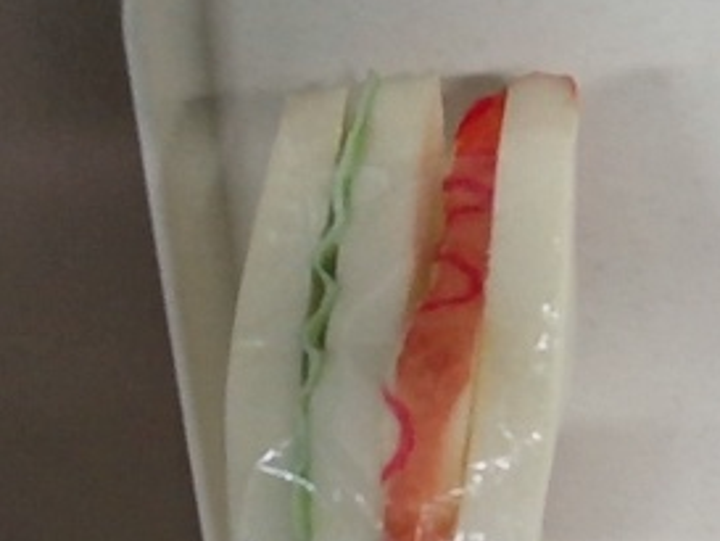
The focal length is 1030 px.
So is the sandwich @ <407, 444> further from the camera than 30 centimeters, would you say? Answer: No.
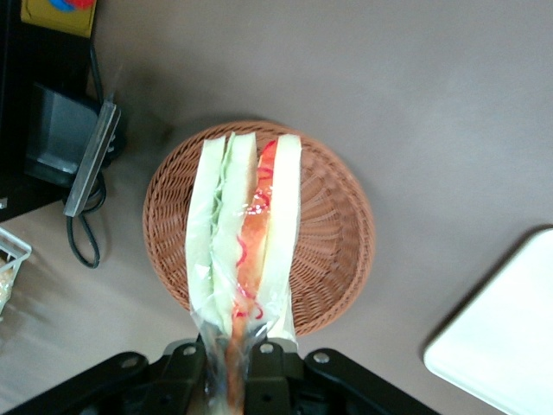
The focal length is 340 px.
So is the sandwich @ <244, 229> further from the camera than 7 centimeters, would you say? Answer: Yes.
